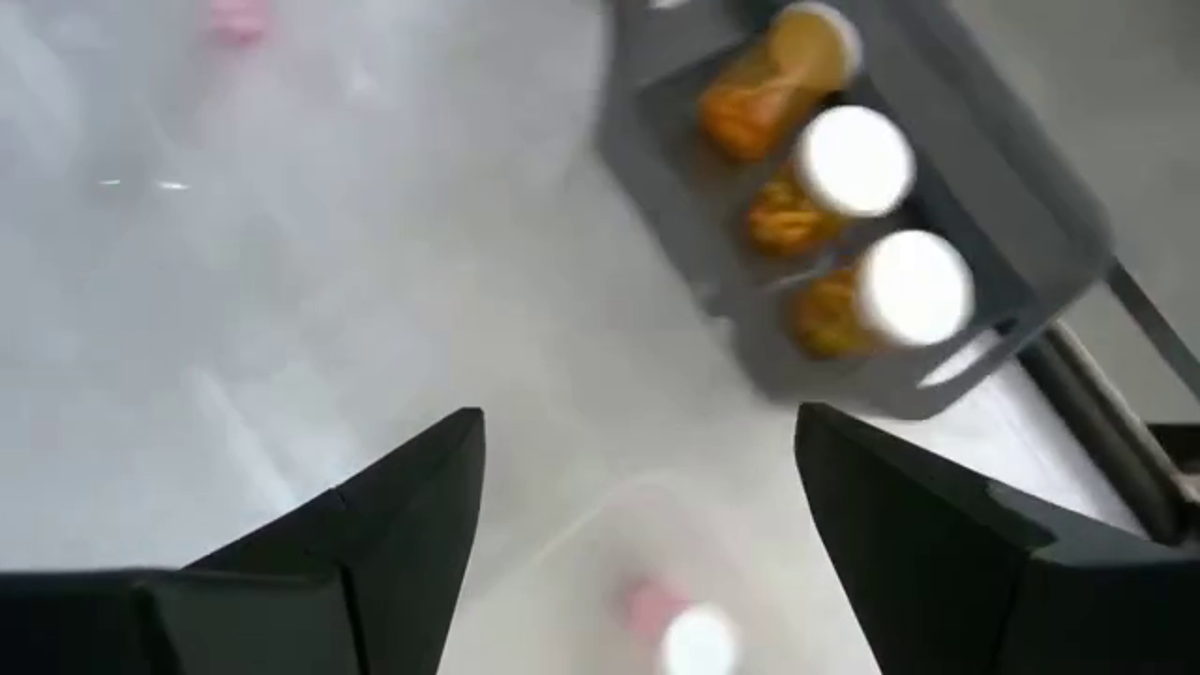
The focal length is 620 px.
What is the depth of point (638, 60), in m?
0.311
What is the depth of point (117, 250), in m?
0.249
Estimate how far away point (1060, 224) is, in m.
0.249
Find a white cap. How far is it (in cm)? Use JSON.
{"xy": [855, 162], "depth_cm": 23.7}
